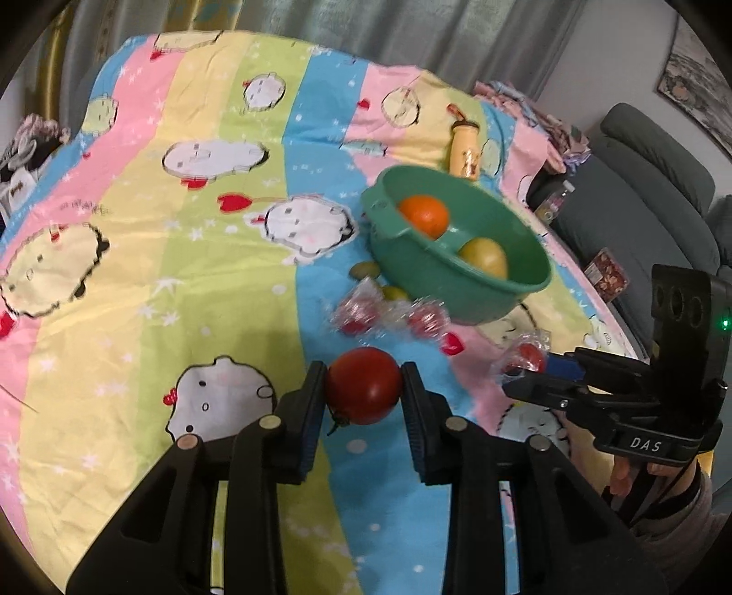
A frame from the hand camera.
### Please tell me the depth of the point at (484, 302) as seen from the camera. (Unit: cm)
about 22.2 centimeters

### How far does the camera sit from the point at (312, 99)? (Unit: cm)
about 42.3 centimeters

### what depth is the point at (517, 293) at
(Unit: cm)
about 20.4 centimeters

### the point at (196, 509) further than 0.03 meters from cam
yes

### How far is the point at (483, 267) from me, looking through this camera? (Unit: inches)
about 11.0 inches

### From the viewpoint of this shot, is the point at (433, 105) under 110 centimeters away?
yes

